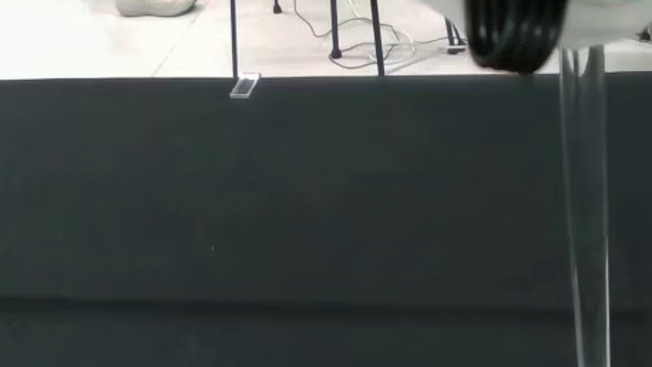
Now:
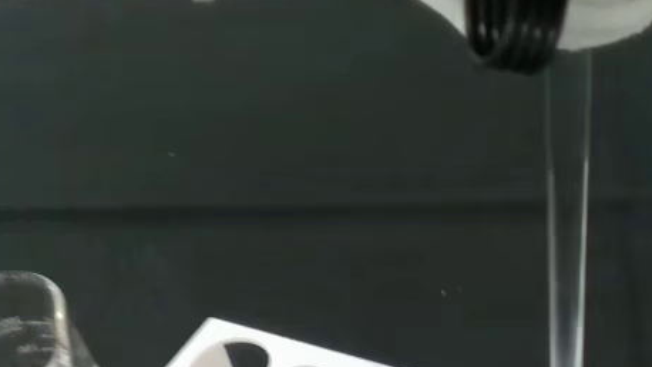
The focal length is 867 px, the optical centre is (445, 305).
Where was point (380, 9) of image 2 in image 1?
[407, 111]
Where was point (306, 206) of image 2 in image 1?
[339, 304]
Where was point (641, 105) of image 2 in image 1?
[649, 216]
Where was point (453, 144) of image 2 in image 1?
[475, 247]
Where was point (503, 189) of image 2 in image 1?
[521, 294]
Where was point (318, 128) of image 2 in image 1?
[349, 227]
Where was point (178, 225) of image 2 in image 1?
[220, 318]
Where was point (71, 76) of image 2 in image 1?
[118, 167]
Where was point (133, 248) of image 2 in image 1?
[178, 340]
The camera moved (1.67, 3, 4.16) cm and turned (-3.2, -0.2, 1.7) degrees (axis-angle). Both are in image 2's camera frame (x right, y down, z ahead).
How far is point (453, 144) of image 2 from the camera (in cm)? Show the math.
Same point in image 1: (475, 247)
Lens distortion: small
Without the rotation = (475, 247) rotated by (3.2, 0.2, -1.7) degrees = (476, 197)
Disparity in y = 197 - 144 = 53 px
Pixels from centre = 197 - 305 = -108 px
Depth = (focal length × move down - pixels from centre × move ahead) / disparity = (867 × 3 - (-108) × 4.16) / 53 = (2601 - (-449.28)) / 53 = 3050.28 / 53 = 57.6 cm
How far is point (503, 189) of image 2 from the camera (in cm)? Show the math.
Same point in image 1: (521, 294)
Lens distortion: small
Without the rotation = (521, 294) rotated by (3.2, 0.2, -1.7) degrees = (523, 243)
Disparity in y = 243 - 189 = 54 px
Pixels from centre = 243 - 305 = -62 px
Depth = (focal length × move down - pixels from centre × move ahead) / disparity = (867 × 3 - (-62) × 4.16) / 54 = (2601 - (-257.92)) / 54 = 2858.92 / 54 = 52.9 cm
